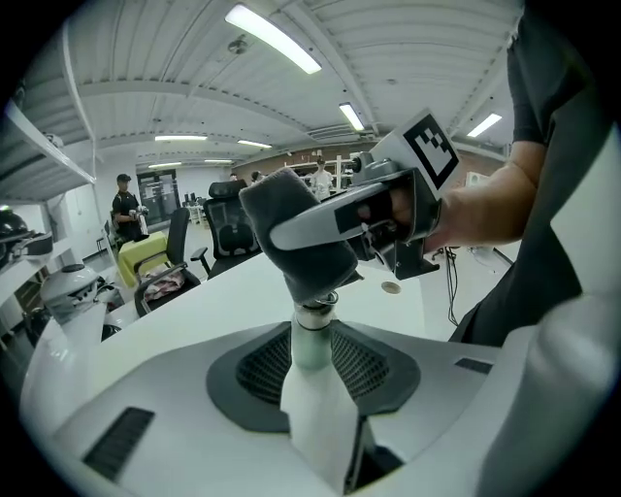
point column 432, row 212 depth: 9.8 centimeters
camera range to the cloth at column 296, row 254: 13.0 centimeters
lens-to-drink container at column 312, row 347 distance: 17.8 centimeters
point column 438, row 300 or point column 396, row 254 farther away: point column 438, row 300
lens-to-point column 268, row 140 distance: 414.9 centimeters
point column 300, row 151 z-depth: 430.5 centimeters
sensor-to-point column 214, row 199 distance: 118.6 centimeters
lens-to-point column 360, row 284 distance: 41.8 centimeters
